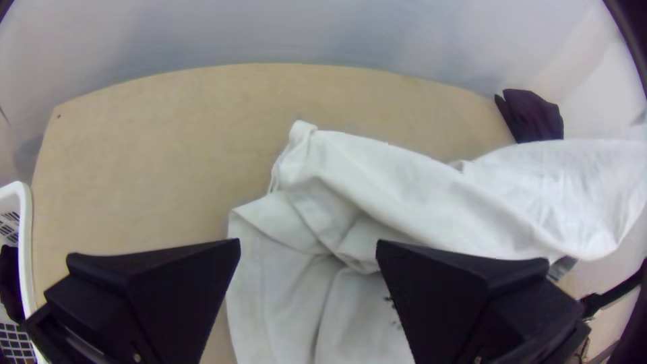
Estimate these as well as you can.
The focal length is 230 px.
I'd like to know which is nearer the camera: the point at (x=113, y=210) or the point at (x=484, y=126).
The point at (x=113, y=210) is closest.
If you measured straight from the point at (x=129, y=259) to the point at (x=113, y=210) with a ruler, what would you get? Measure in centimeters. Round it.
My estimate is 17 cm.
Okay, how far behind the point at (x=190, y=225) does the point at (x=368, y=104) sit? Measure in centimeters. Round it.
About 11 cm further away.
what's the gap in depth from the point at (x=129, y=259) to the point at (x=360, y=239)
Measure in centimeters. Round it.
That's about 9 cm.
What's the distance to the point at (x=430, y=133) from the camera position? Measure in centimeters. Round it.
It's roughly 30 cm from the lens.
